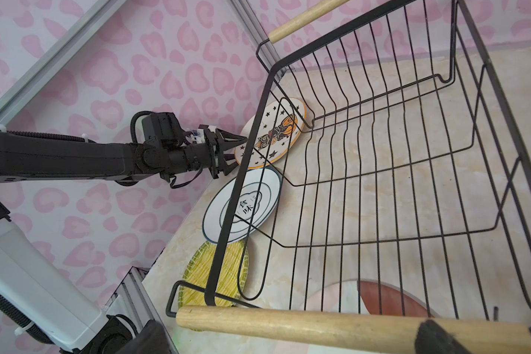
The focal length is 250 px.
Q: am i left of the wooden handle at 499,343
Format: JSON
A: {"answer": true}
